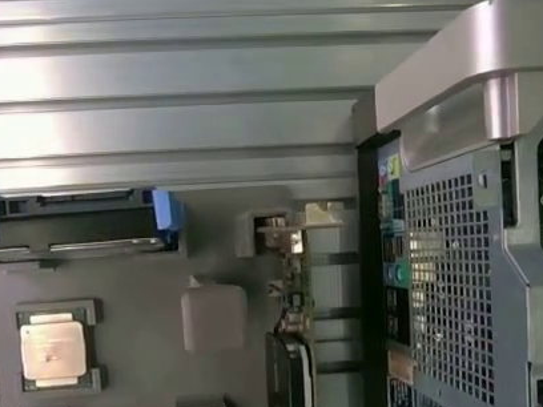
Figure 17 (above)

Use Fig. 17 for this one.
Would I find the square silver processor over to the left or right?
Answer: Left
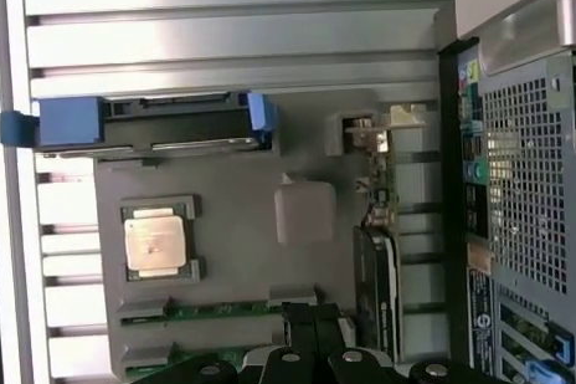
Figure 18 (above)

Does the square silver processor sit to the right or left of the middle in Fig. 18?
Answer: Left
